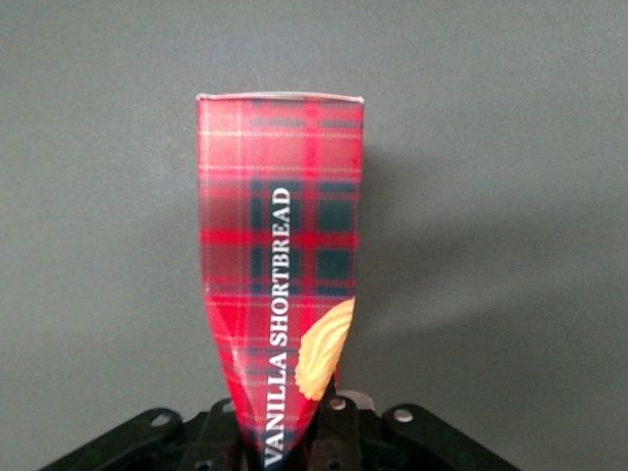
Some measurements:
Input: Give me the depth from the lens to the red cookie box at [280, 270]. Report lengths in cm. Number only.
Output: 9.4
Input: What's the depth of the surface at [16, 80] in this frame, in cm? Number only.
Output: 20.1
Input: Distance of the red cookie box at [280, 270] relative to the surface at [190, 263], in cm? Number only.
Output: 12.4
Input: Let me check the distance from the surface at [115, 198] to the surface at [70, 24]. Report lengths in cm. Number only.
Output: 8.6
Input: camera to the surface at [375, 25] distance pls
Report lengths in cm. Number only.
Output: 18.7
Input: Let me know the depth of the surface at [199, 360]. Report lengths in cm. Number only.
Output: 20.9
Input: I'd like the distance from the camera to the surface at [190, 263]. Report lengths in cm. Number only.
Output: 20.4
